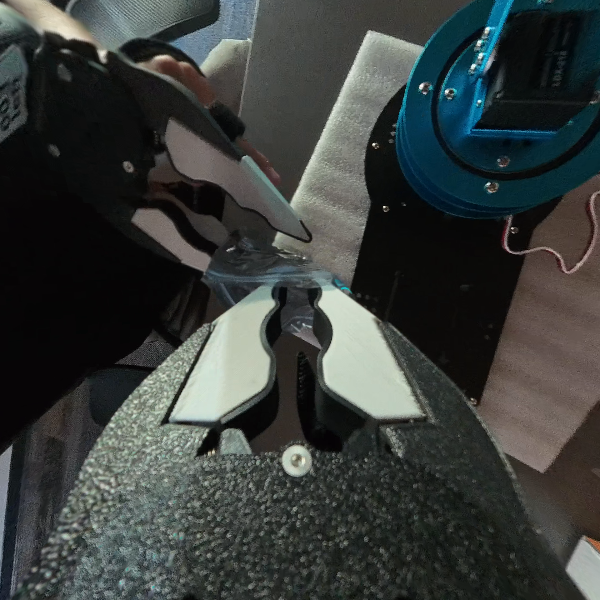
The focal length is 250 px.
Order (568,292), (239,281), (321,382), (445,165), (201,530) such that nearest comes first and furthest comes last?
(201,530), (321,382), (239,281), (445,165), (568,292)

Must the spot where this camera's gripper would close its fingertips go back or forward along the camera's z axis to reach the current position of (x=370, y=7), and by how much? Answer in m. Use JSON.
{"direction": "forward", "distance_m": 0.076}

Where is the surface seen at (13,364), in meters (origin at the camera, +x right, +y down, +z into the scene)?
(-0.255, 0.057, 0.224)

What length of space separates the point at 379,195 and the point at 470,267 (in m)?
0.101

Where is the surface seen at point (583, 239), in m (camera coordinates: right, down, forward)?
(0.230, -0.049, 0.204)

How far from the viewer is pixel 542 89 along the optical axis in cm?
11.9

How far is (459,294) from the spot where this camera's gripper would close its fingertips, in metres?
0.155

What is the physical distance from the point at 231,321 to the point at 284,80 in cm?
27.1

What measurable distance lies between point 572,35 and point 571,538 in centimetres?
36.6

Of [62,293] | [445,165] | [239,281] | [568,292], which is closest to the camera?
[239,281]

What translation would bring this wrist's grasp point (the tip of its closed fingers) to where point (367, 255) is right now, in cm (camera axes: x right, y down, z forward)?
(6.3, -2.6, 7.9)

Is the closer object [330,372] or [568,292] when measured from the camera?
[330,372]

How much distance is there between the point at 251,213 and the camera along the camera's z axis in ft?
0.860

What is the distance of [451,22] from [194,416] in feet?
0.779

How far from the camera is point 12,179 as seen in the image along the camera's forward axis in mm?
228

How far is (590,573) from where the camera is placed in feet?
0.668

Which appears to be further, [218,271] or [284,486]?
[218,271]

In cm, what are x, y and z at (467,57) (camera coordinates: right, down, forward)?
(9.7, -14.1, 14.6)

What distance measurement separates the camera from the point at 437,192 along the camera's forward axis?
6.43 inches

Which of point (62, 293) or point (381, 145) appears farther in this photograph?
point (62, 293)

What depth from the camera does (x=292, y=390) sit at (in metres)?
0.266

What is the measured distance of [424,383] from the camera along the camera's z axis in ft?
0.236

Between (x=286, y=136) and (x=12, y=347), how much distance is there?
0.315 metres

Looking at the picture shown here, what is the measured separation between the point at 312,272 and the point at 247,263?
36mm

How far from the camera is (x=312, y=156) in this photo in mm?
244

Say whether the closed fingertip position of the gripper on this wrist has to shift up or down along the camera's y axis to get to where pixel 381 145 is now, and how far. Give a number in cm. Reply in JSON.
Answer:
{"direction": "up", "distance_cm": 12.2}

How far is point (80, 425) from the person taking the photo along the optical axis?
121.5 centimetres
